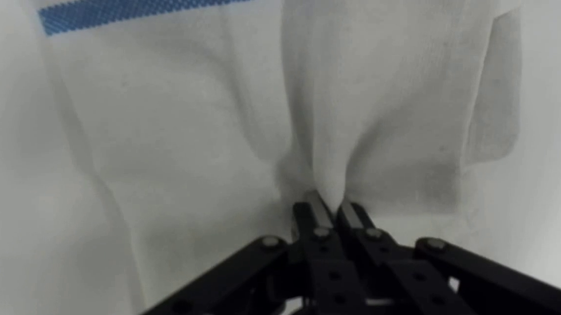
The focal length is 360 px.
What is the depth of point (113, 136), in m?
0.161
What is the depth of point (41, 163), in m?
0.151
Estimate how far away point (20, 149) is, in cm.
14.9
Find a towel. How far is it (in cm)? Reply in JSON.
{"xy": [241, 103], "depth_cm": 16.3}
